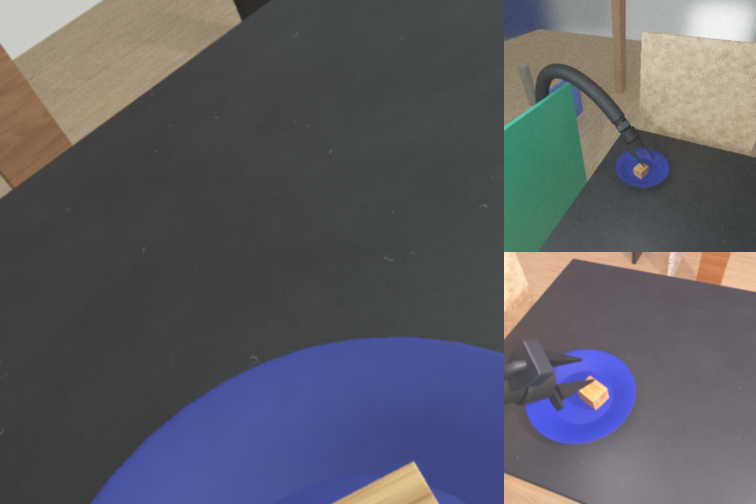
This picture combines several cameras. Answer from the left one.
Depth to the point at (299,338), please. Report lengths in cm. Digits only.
28.1

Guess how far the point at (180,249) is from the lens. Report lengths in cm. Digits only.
37.2

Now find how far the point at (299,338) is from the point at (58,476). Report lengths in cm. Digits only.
13.0

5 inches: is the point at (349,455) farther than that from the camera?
Yes

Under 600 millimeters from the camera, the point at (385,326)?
Yes

